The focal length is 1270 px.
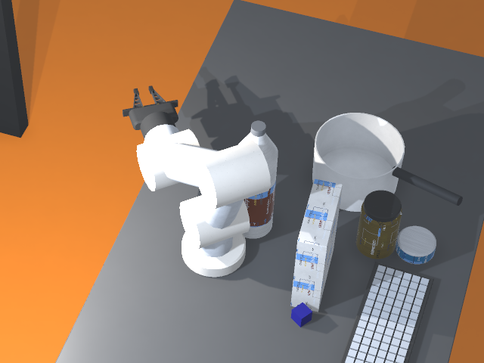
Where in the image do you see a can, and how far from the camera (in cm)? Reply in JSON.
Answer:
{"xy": [416, 244], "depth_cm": 273.2}

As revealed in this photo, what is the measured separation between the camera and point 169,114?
2.774 m

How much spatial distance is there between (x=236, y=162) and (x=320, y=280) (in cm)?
33.3

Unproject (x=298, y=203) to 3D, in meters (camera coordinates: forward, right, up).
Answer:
(2.844, 0.126, -0.048)

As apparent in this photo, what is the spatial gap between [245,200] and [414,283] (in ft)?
1.313

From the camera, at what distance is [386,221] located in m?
2.651

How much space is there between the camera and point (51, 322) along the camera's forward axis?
3368 millimetres

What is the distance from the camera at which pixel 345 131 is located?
291.3cm

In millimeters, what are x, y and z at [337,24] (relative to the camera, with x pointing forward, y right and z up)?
(3241, 245, 401)

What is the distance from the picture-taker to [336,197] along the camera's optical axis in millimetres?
2568

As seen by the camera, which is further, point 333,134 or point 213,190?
point 333,134

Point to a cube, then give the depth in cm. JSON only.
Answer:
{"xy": [301, 314], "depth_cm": 260.6}

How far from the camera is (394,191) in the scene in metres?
2.863

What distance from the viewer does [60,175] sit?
12.172 feet

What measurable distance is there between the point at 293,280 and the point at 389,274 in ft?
0.775

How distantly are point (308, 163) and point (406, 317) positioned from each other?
475 mm

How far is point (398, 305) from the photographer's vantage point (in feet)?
8.685

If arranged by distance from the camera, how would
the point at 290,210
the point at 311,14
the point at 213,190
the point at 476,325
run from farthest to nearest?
1. the point at 311,14
2. the point at 476,325
3. the point at 290,210
4. the point at 213,190

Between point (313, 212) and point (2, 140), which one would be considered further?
point (2, 140)
